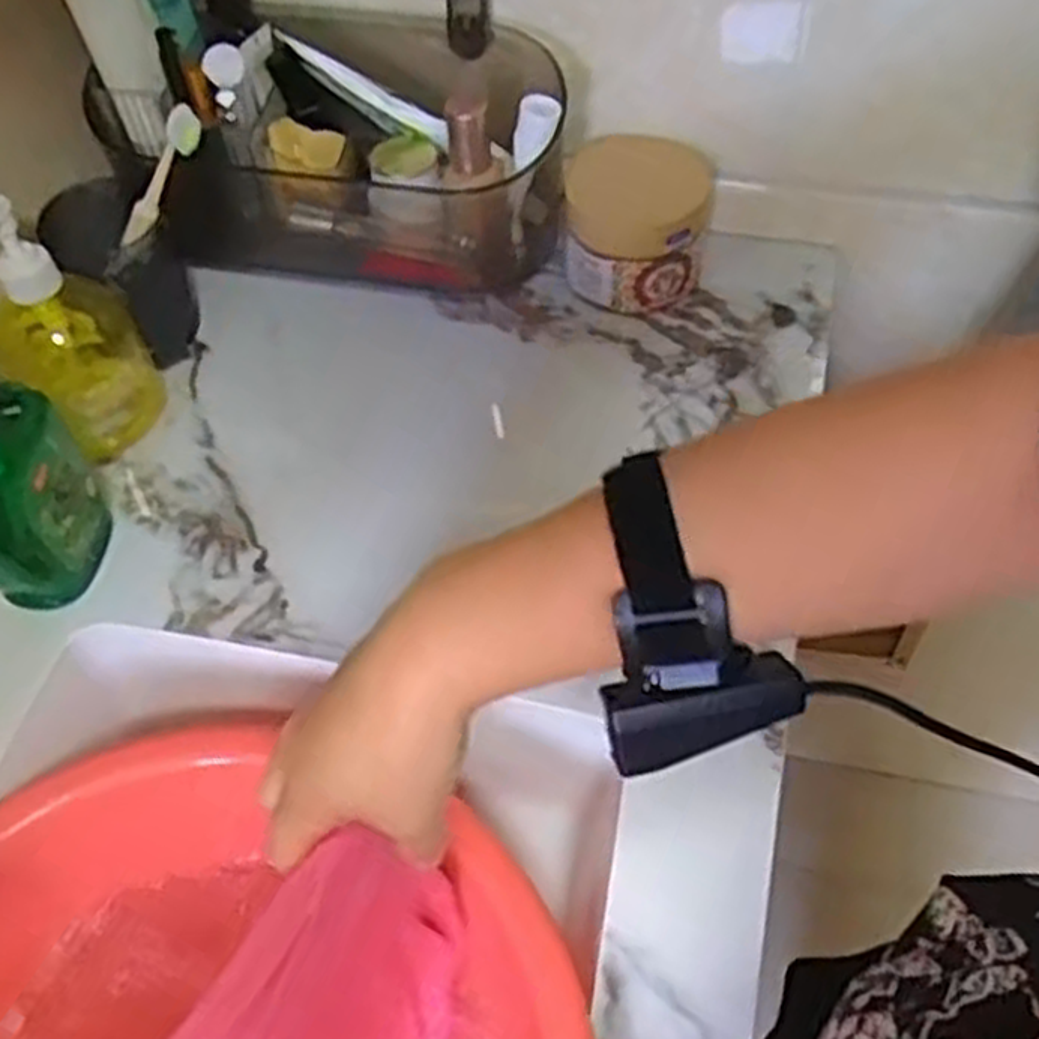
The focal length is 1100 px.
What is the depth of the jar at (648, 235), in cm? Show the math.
Opposite edges: (639, 134), (639, 314)
Actual size ≈ 12.5 cm
Apparent size = 314 − 134 = 180 px
Depth = focal length × actual size / apparent size = 1100 × 12.5 / 180 = 76.4 cm
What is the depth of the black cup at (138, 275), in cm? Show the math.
Opposite edges: (59, 192), (191, 354)
Actual size ≈ 13.8 cm
Apparent size = √((191 − 59)² + (354 − 192)²) = 209 px
Depth = focal length × actual size / apparent size = 1100 × 13.8 / 209 = 72.6 cm
